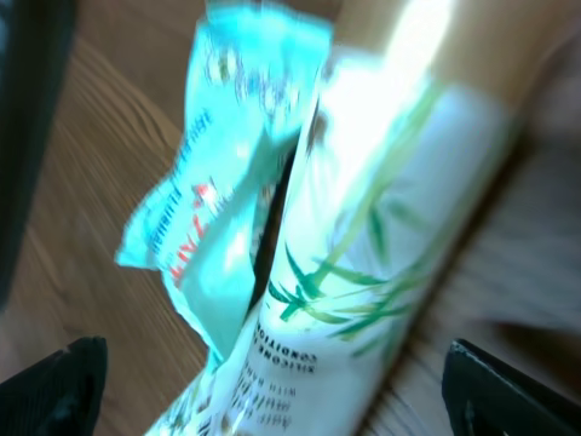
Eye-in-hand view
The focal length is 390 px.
To make the long packet at pixel [403, 147] as far from the camera as the teal packet at pixel [260, 46], which way would the long packet at pixel [403, 147] need to move, away from the camera or toward the camera?
away from the camera
Tap the teal packet at pixel [260, 46] on its right side, camera view. Does the teal packet at pixel [260, 46] end up farther or closer, relative to the long packet at pixel [403, 147]?
farther
After spinning the image a full circle, would the long packet at pixel [403, 147] lie right or left of centre?
right
